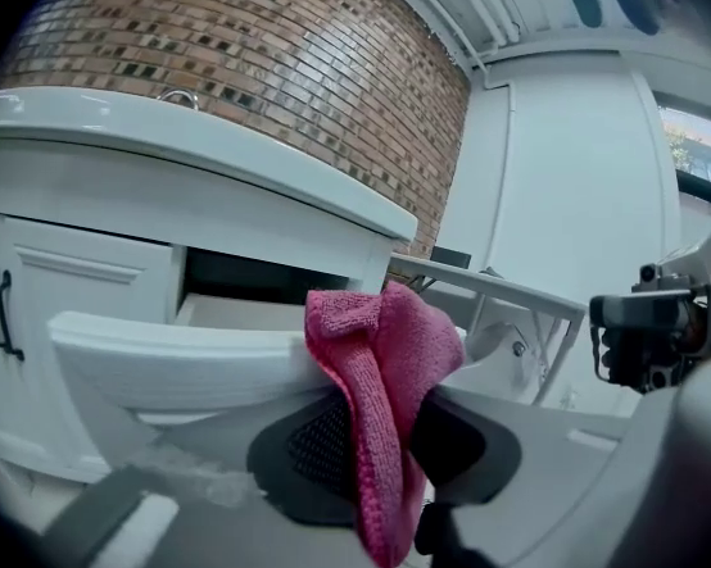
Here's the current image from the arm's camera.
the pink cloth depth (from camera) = 3.5 inches
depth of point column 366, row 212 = 11.0 inches
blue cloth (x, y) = No blue cloth in this image
